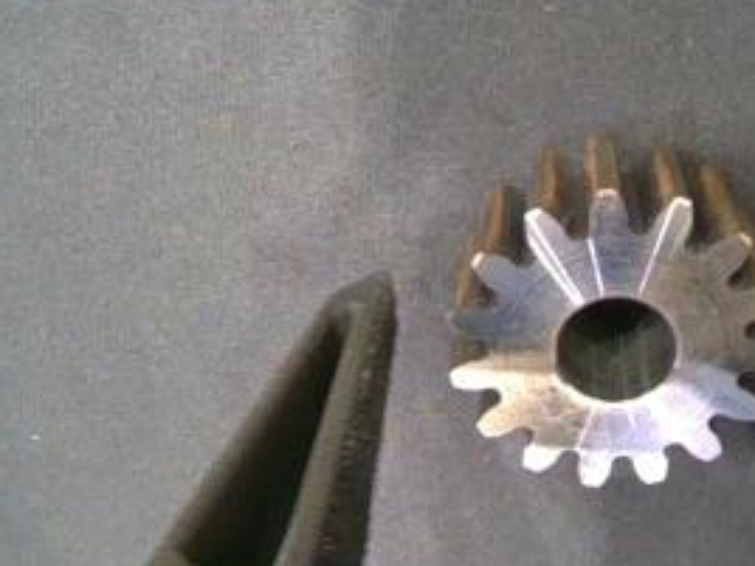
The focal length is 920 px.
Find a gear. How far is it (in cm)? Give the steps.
Pixel: (612, 336)
Edges: (524, 238), (721, 444)
Span in the image = √((721 - 524)² + (444 - 238)²) = 285 px
Physical span ≈ 3.8 cm
Distance = focal length · physical span / span in the image = 920 · 3.8 / 285 = 12.3 cm
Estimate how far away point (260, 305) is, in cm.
14.5
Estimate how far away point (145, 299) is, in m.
0.146
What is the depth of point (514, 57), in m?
0.125
